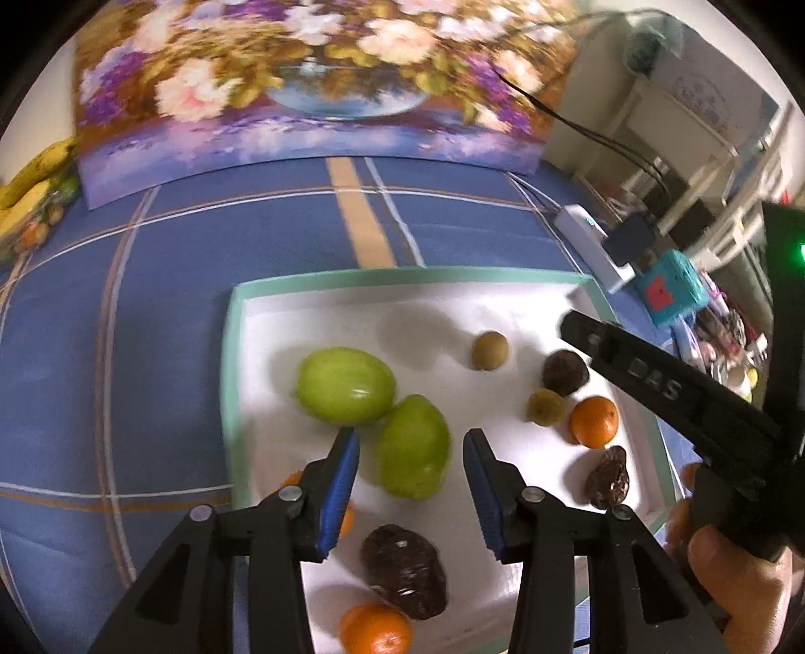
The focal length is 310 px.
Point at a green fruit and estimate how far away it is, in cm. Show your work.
Position in the image: (415, 439)
Edges: (380, 437), (449, 457)
Apparent span = sqrt((449 - 380)^2 + (457 - 437)^2) = 72 px
True span: about 3.4 cm
Distance = focal length * true span / apparent span = 310 * 3.4 / 72 = 14.6 cm
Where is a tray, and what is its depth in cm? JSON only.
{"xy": [417, 319], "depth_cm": 20.7}
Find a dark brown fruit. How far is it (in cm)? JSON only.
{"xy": [403, 568], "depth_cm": 11.2}
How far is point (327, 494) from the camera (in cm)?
7.6
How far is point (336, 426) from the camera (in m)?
0.163
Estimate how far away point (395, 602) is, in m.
0.110
